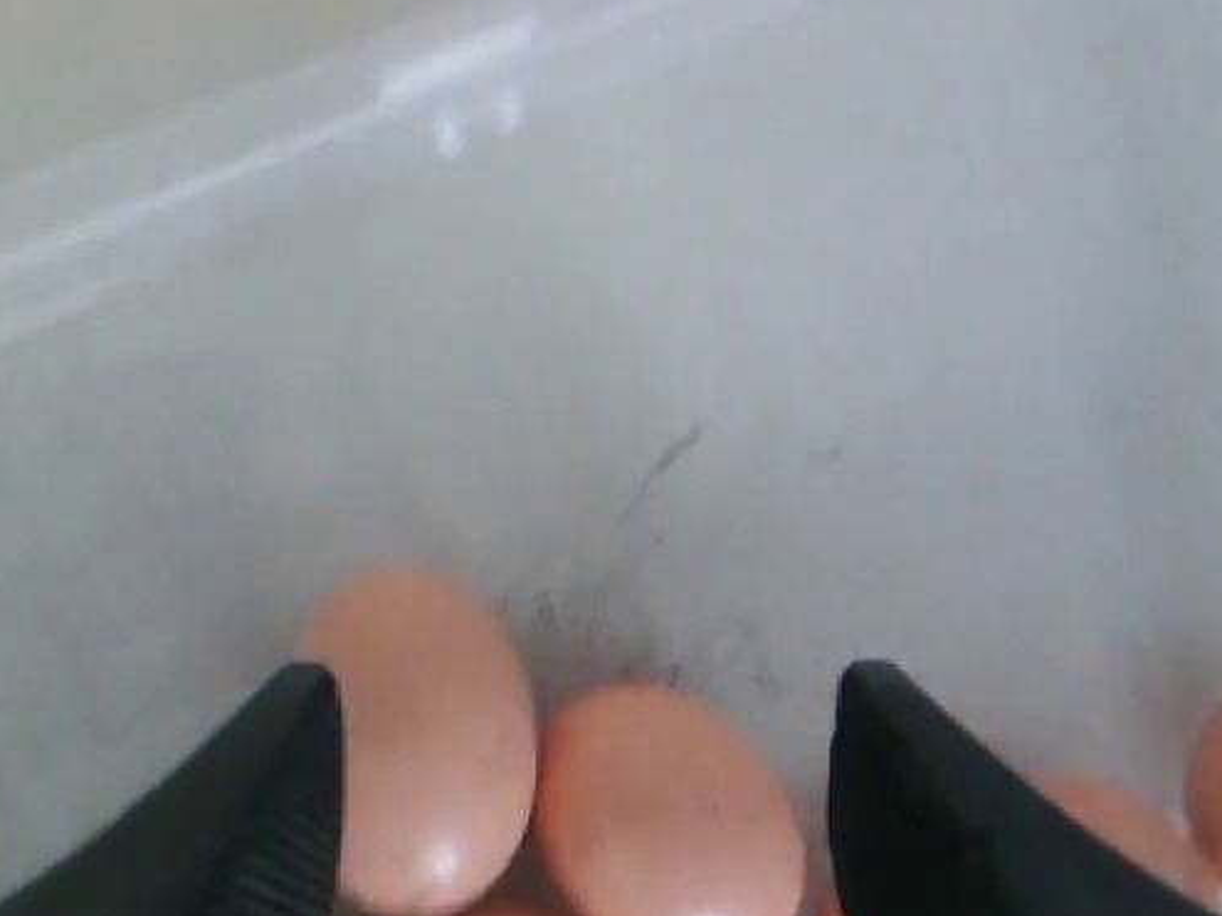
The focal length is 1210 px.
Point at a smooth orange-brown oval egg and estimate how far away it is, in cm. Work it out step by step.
Location: (443, 732)
Edges: (395, 565), (458, 910)
Apparent span = √((458 - 395)² + (910 - 565)²) = 351 px
Real span ≈ 5.7 cm
Depth = focal length × real span / apparent span = 1210 × 5.7 / 351 = 19.6 cm
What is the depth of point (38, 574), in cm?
22.6
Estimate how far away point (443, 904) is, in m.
0.20
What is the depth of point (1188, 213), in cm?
30.8
